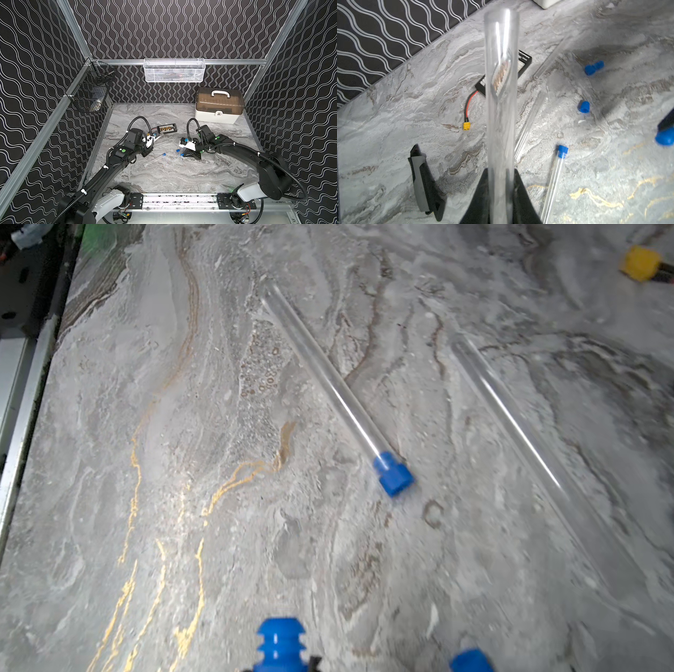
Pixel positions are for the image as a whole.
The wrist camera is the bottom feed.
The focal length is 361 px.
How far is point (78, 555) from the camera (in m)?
0.206
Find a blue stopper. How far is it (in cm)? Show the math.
Position in the image: (280, 636)
Edge pixels: (254, 665), (307, 665)
Apparent size = 307 - 254 = 53 px
True size ≈ 1.3 cm
Depth = focal length * true size / apparent size = 361 * 1.3 / 53 = 8.9 cm
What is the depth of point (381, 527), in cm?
19.4
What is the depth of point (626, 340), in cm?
21.3
